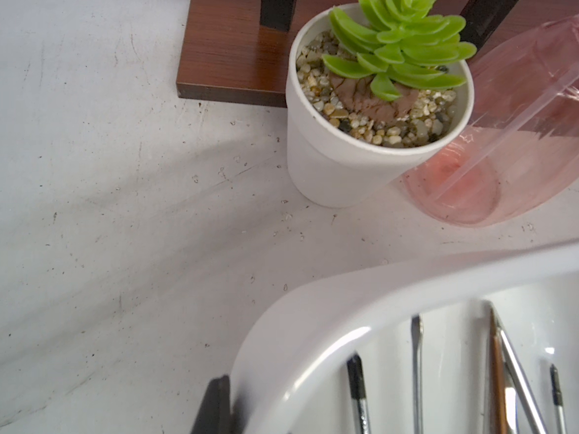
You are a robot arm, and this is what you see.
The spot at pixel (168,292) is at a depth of 20.2 cm.
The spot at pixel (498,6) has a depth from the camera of 26.8 cm.
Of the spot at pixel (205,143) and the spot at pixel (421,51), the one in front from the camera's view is the spot at pixel (421,51).
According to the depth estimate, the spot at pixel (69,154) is 22.3 cm from the camera.
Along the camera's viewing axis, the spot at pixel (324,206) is 24.2 cm out.
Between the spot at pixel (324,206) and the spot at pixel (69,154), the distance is 18.9 cm.
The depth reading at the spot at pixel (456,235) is 25.2 cm.
